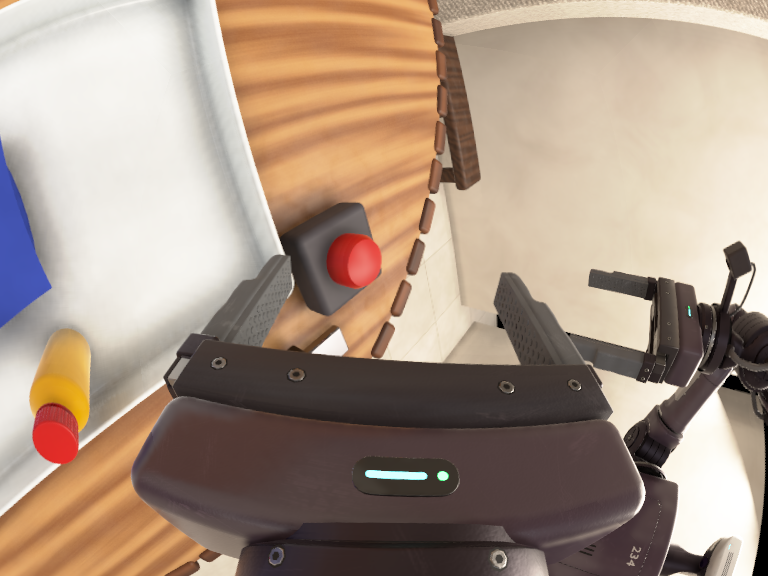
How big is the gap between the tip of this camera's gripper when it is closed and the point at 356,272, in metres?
0.123

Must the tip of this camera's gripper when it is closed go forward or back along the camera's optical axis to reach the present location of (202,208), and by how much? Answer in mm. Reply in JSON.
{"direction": "forward", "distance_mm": 60}

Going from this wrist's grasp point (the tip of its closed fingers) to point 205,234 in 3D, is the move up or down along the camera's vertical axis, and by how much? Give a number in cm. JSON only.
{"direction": "up", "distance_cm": 4.0}

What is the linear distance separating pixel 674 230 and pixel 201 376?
1.728 meters

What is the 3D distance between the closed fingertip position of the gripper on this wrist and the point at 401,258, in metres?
0.277

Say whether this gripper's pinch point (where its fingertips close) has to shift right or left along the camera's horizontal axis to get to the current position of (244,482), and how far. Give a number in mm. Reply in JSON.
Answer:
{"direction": "left", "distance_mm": 30}

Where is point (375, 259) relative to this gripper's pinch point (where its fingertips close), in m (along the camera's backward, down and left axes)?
(-0.132, -0.022, 0.014)

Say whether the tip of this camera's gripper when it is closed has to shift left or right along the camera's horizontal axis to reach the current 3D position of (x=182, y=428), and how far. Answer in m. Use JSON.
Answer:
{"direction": "left", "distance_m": 0.047}

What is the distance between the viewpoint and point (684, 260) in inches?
40.91

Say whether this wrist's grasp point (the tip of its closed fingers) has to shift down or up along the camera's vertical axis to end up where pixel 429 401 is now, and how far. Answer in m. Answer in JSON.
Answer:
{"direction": "down", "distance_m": 0.029}

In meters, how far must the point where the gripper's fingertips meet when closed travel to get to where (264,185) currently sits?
0.179

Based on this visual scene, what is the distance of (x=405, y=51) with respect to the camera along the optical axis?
358 millimetres

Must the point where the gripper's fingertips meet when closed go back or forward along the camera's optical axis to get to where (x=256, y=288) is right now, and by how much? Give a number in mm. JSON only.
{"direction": "back", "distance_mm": 38}

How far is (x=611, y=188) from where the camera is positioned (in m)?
1.163

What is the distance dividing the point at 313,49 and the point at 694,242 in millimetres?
1693

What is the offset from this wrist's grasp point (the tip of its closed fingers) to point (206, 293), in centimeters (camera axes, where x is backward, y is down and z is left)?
(-7.7, 0.9, 15.8)

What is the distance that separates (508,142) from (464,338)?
1.502 metres

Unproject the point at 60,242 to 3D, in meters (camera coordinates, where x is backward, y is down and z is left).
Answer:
(-0.138, -0.032, 0.231)

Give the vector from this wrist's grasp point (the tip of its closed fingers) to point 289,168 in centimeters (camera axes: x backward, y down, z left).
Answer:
(-11.8, -11.1, 9.7)

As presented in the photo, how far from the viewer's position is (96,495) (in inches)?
6.40
